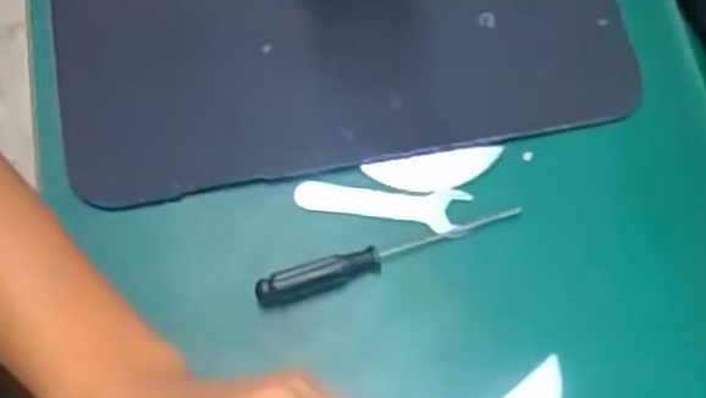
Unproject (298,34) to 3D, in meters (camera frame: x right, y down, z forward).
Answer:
(-0.032, -0.097, 0.539)

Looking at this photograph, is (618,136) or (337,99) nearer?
(618,136)

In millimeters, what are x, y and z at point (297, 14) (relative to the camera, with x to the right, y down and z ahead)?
(-32, -107, 531)

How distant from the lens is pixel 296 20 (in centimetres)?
53.4

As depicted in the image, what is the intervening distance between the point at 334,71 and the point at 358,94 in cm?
2.0

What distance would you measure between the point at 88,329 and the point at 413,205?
6.58 inches

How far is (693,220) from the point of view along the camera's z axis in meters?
0.449

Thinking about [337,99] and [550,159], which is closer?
[550,159]

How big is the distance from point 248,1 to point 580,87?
19.8cm

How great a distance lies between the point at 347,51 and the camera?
54.0 cm

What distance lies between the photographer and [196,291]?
437mm

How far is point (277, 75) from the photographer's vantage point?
0.560m

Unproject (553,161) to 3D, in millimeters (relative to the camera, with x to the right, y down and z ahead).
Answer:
(100, -19, 458)

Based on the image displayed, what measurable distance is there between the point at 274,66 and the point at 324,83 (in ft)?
0.108

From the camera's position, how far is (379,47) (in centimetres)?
53.0

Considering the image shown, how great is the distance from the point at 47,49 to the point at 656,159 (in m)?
0.312

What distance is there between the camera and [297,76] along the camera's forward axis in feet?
1.823

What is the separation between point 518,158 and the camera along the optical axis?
45.9cm

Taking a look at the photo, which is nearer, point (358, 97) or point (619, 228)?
point (619, 228)

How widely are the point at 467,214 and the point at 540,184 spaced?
4.0 cm

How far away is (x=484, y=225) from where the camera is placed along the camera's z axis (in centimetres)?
44.6
